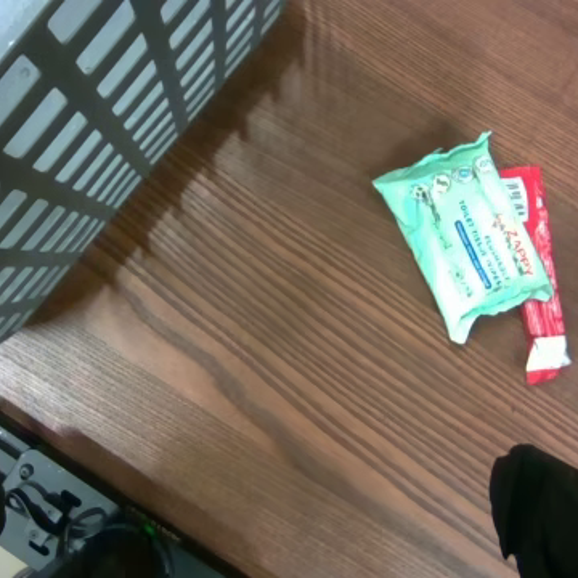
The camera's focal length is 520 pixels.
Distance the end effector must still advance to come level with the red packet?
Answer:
About 296 mm
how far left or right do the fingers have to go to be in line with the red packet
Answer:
190 mm to the right
